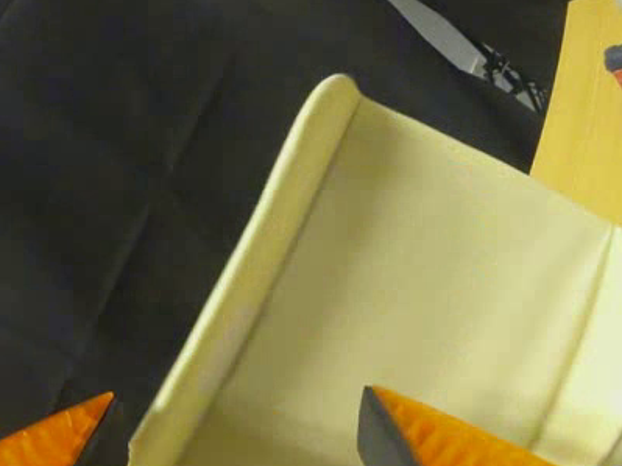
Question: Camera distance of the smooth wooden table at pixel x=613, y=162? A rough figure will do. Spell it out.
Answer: forty-seven centimetres

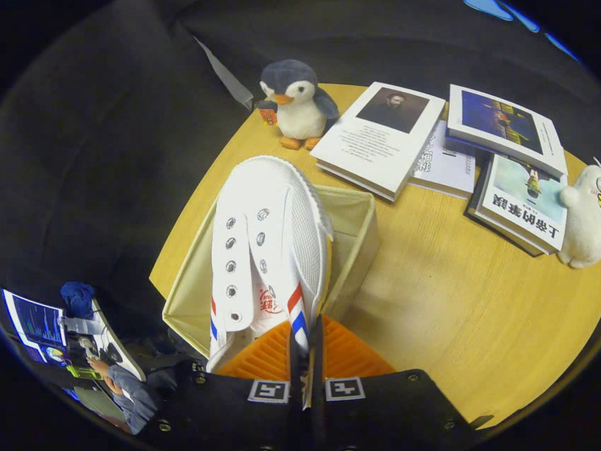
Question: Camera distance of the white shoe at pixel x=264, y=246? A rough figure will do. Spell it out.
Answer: fourteen centimetres

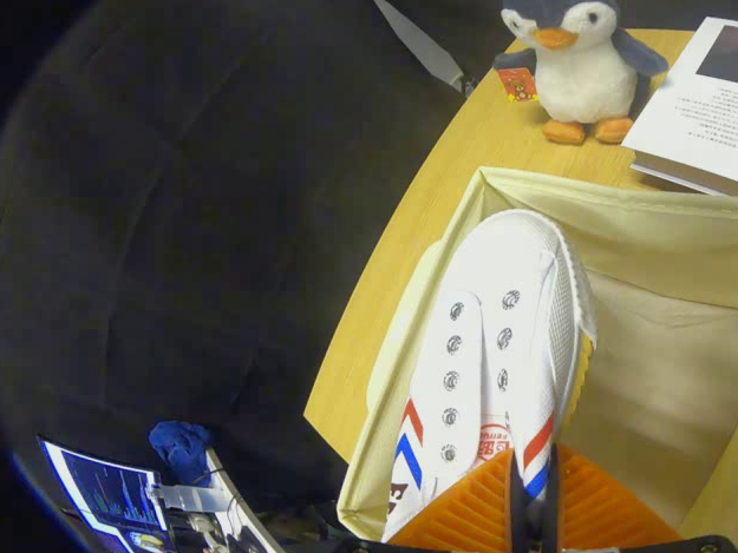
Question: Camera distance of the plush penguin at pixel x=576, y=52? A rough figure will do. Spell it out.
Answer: twenty-six centimetres

